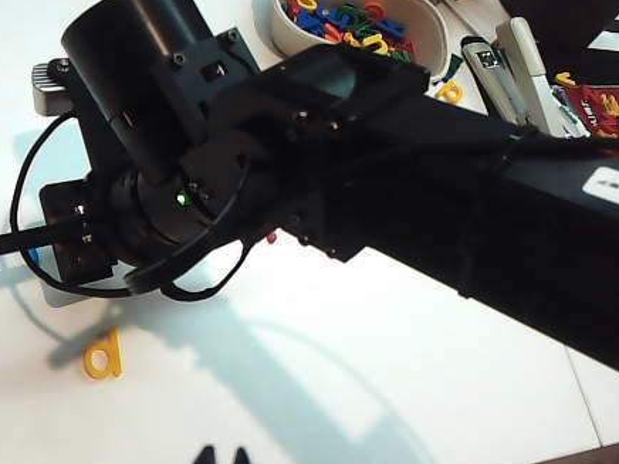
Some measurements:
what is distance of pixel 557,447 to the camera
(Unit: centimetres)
55.1 cm
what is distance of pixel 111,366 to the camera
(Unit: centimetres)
42.1 cm
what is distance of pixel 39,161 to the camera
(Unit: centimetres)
45.9 cm
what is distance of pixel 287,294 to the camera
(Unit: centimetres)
50.1 cm
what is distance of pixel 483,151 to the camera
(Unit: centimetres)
19.6 cm
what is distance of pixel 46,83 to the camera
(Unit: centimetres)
33.7 cm
